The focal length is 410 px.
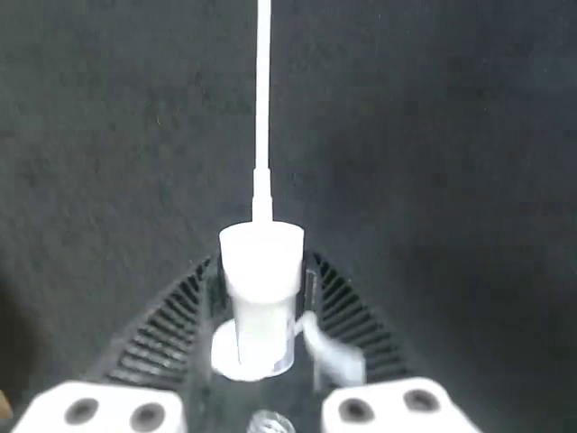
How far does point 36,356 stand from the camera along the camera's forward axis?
0.215 meters

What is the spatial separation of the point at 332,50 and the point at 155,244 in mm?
131

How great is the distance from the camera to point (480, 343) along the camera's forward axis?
18.4 centimetres

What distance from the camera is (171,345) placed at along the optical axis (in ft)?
0.312

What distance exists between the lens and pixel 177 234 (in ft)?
0.686

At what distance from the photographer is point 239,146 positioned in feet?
0.679

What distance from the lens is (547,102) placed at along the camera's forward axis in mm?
183

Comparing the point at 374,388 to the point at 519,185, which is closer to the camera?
the point at 374,388

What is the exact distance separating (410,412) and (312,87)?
6.30 inches

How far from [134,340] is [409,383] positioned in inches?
2.41

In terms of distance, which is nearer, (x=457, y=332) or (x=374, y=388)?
(x=374, y=388)

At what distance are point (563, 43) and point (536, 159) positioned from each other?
0.174 ft

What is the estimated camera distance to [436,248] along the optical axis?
188mm

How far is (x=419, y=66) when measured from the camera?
7.60 inches

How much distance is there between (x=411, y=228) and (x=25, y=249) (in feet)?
0.657

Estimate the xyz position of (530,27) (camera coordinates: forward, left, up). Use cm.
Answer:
(18.5, -11.1, 8.3)

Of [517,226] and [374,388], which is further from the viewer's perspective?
[517,226]

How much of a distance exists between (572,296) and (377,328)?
0.129 metres

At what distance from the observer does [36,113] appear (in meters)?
0.224

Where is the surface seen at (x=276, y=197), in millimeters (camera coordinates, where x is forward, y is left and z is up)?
(203, 4, 7)

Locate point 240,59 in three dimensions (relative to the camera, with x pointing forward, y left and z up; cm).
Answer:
(20.9, 2.2, 7.8)
